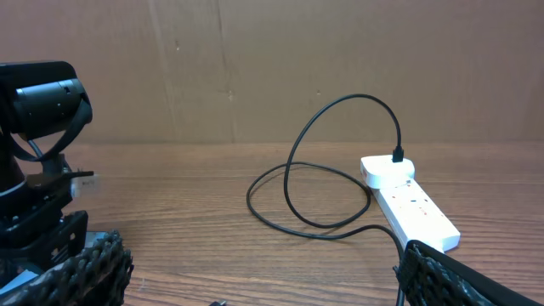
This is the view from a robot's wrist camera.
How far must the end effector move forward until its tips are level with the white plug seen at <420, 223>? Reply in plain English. Along where the gripper points, the separation between its tips and the white plug seen at <420, 223> is 19.1 cm.
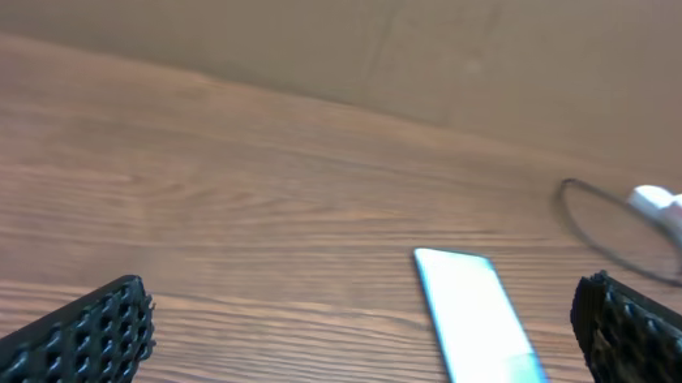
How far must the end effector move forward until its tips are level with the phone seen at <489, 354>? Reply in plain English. Along where the gripper points, the separation between its tips and the phone seen at <489, 354> is 13.8 cm.
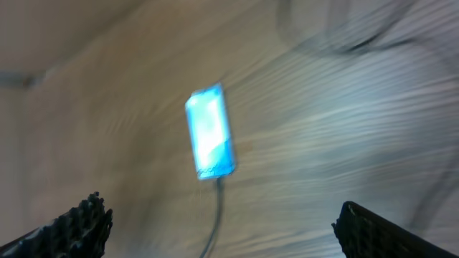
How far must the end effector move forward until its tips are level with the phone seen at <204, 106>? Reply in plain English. Along where the gripper points, the separation between its tips and the phone seen at <204, 106> is 34.1 cm.
